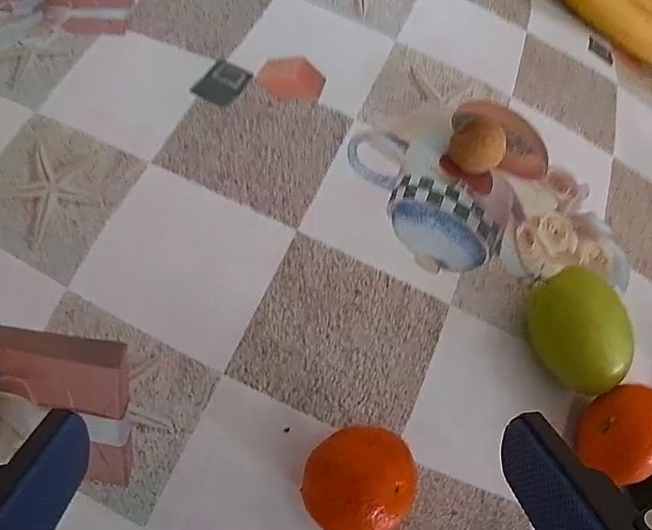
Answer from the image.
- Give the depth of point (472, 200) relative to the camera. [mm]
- 207 mm.
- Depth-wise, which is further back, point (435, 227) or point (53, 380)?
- My answer is point (435, 227).
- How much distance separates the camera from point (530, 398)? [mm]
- 181 mm, roughly.
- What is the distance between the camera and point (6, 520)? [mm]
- Close to 63 mm.
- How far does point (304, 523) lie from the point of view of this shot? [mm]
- Close to 151 mm.
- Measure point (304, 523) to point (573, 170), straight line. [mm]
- Best guess: 202 mm.
